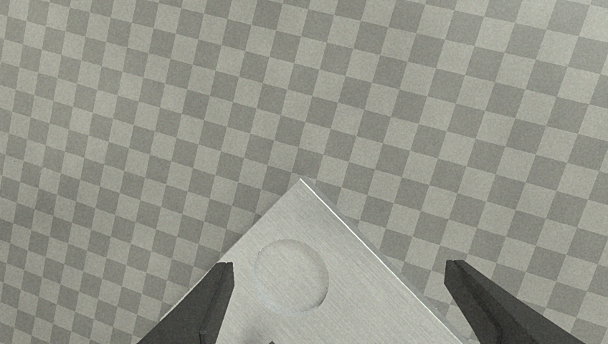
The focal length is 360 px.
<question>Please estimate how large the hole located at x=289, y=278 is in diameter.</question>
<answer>2 inches</answer>
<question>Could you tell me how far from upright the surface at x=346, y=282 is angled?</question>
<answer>90 deg</answer>
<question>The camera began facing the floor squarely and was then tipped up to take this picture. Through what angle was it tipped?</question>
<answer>12 deg</answer>
